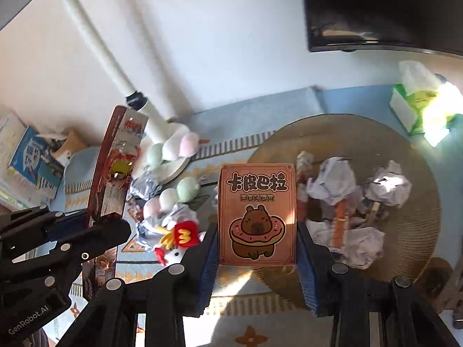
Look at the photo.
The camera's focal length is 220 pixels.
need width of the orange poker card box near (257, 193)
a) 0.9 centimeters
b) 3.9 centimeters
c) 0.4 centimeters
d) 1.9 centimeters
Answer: b
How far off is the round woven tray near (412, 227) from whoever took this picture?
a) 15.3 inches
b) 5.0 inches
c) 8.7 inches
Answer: c
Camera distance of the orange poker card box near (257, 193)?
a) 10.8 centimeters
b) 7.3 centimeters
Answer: a
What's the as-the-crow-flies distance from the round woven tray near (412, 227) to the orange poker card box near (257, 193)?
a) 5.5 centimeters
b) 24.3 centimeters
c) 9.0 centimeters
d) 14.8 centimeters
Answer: b
